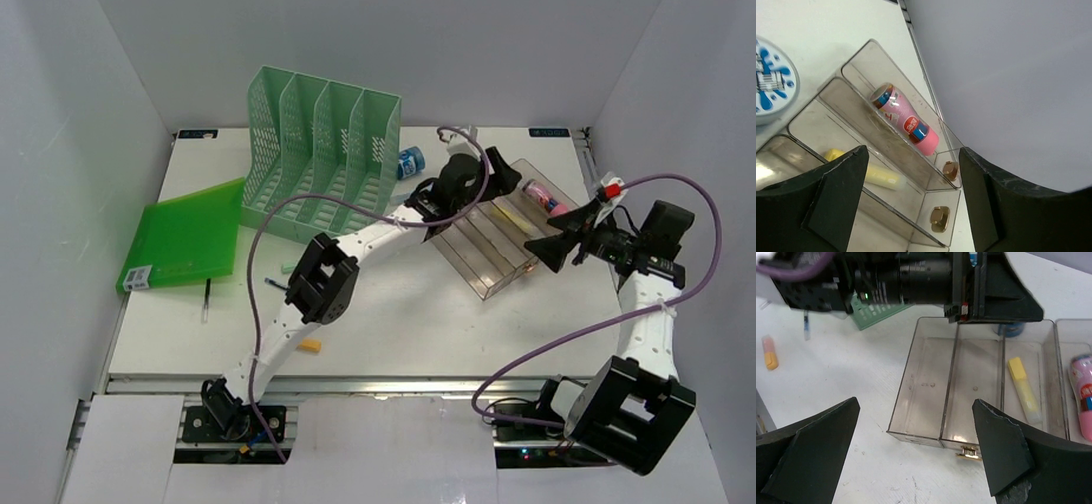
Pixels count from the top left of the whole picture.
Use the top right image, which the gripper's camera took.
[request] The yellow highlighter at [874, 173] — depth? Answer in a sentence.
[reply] The distance between the lens and the yellow highlighter at [874, 173] is 10.4 in.
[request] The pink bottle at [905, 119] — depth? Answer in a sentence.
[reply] The distance between the lens and the pink bottle at [905, 119] is 11.5 in.
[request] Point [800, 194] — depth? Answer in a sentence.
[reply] The distance between the lens and point [800, 194] is 2.7 in.
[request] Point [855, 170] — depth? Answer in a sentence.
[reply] The distance between the lens and point [855, 170] is 4.9 in.
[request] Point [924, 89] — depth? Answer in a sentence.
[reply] The distance between the lens and point [924, 89] is 16.3 in.
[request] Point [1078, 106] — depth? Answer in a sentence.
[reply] The distance between the lens and point [1078, 106] is 13.4 in.
